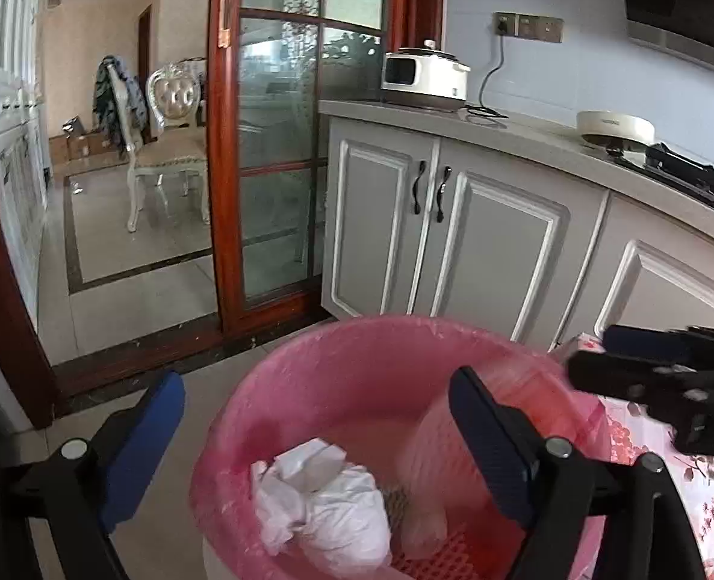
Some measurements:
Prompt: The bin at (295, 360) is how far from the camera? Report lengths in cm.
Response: Maybe 25.5 cm.

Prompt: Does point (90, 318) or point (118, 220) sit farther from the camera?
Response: Point (118, 220) is further.

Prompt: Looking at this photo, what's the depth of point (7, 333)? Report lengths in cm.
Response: 64.4 cm, roughly.

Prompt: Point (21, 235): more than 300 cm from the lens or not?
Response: No

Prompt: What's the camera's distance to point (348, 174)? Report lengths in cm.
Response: Close to 99.6 cm.

